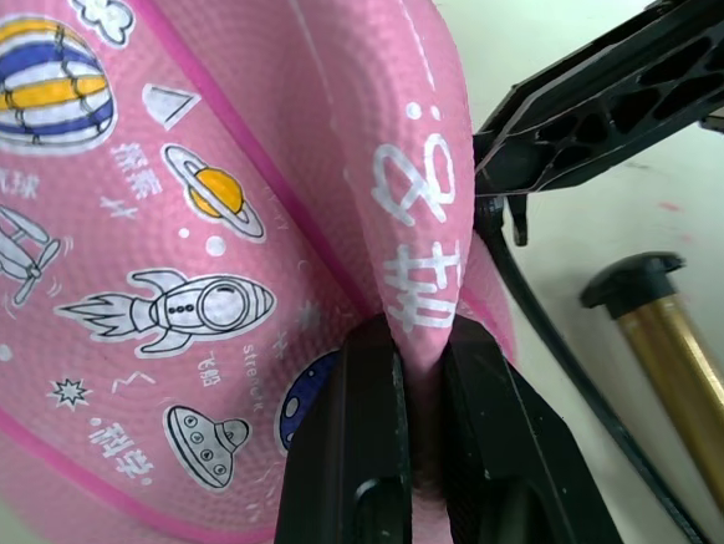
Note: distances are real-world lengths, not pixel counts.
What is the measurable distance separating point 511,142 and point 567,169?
15 mm

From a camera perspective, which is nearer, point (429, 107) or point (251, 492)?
point (429, 107)

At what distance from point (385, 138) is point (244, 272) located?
0.04m

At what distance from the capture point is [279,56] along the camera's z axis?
7.5 centimetres

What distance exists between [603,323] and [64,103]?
0.733 ft

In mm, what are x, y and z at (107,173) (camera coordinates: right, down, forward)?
(-38, -15, 73)

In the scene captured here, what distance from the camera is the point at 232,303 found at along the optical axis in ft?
0.27

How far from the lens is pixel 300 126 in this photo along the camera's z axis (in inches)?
3.10

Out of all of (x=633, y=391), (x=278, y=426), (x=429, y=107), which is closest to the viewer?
(x=429, y=107)

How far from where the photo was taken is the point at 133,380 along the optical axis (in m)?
0.08

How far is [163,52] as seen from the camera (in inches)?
3.01

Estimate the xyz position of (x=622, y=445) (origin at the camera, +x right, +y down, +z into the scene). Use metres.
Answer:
(0.110, 0.073, 0.204)

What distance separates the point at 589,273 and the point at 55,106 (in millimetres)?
225

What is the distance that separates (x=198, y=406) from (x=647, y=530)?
19.5 cm

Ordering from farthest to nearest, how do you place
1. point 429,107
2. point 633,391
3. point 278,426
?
1. point 633,391
2. point 278,426
3. point 429,107

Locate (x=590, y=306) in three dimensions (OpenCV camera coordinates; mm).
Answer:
(105, 16, 225)

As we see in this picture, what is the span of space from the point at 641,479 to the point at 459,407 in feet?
0.60

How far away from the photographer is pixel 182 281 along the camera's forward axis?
0.08m

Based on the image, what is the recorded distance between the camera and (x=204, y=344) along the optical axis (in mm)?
83

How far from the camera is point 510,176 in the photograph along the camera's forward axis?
0.390 feet

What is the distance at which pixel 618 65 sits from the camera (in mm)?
101

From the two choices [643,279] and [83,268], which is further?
[643,279]

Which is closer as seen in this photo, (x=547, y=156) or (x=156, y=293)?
(x=156, y=293)
